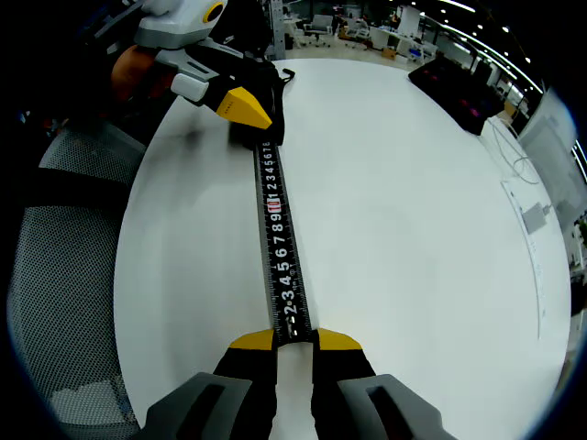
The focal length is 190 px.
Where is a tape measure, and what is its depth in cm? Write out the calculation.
Position in the image: (284, 281)
Edge pixels: (261, 246), (295, 240)
Size in the image = √((295 − 261)² + (246 − 240)²) = 35 px
Physical size ≈ 2.3 cm
Depth = focal length × physical size / size in the image = 190 × 2.3 / 35 = 12.5 cm
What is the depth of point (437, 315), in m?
0.124
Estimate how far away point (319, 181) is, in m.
0.176
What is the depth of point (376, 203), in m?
0.165
